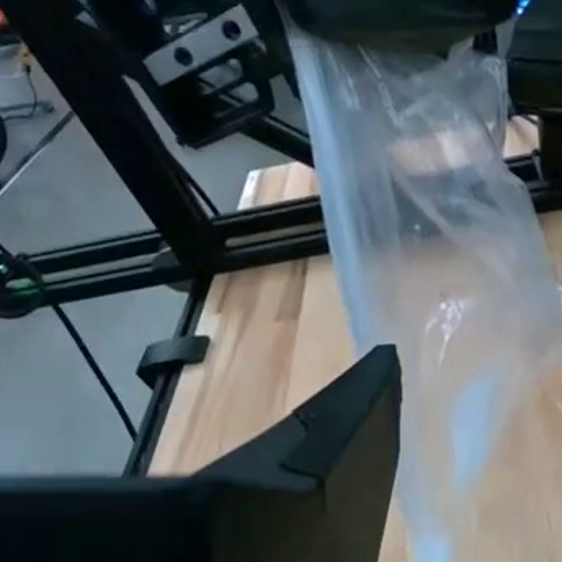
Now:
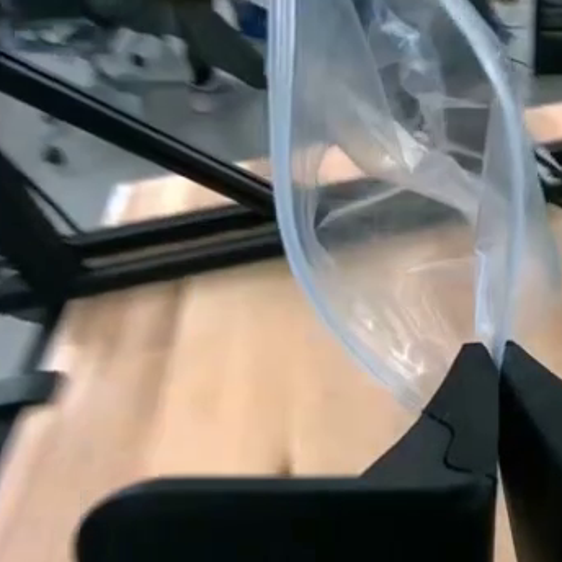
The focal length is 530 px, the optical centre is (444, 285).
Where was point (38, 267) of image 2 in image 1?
[186, 245]
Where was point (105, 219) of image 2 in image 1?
[240, 203]
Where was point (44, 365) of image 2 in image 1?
[195, 330]
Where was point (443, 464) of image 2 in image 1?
on the gripper
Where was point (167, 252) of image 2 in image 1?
[292, 234]
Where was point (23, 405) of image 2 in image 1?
[181, 364]
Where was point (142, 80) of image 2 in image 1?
hidden
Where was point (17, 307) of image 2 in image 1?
[171, 279]
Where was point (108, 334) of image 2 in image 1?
[245, 306]
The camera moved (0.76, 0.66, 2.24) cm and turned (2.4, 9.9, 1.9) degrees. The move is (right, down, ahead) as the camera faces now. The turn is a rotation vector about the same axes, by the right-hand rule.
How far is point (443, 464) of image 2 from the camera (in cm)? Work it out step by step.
Same point in image 1: it moves with the camera, so can't triangulate
Depth by eye: about 6.0 cm
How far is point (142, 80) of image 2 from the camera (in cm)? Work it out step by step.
Same point in image 1: hidden, so can't triangulate
Depth by eye: about 283.2 cm
